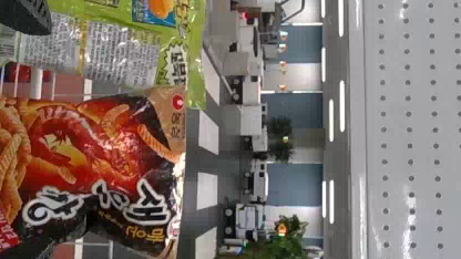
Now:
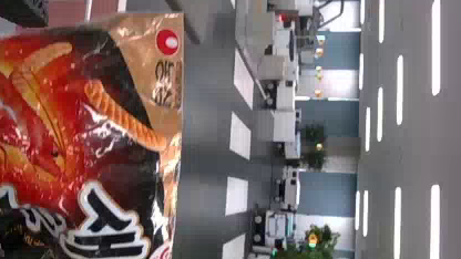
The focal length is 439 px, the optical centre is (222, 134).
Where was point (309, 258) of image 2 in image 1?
[279, 247]
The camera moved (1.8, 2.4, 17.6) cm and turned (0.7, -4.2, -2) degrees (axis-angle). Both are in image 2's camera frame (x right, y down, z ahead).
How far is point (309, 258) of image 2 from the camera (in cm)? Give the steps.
In image 1: (279, 247)
Lens distortion: small
Corrected for the turn = (279, 247) rotated by (-0.7, 4.2, 2) degrees = (308, 257)
Parallax in x = 308 - 309 = -1 px, too small to triangulate
Estimated depth: about 671.5 cm
